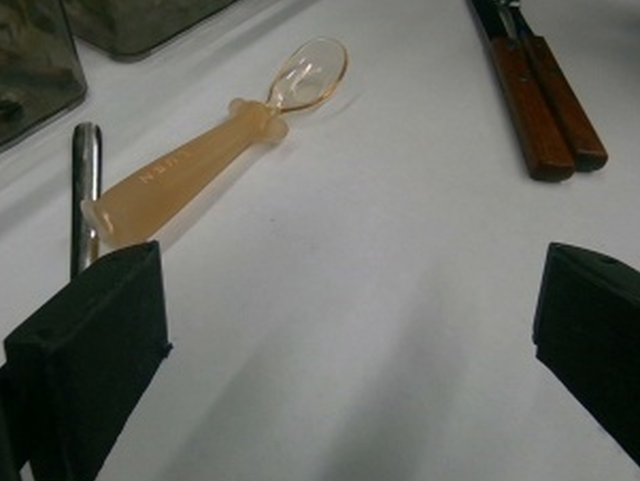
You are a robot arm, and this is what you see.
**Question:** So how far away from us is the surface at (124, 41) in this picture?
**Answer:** 198mm

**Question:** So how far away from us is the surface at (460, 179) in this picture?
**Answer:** 189mm

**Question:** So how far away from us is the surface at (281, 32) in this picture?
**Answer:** 238mm

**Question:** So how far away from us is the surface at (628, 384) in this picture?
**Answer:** 71mm

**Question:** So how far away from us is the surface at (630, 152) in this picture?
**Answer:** 214mm

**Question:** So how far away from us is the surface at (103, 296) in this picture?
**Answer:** 74mm

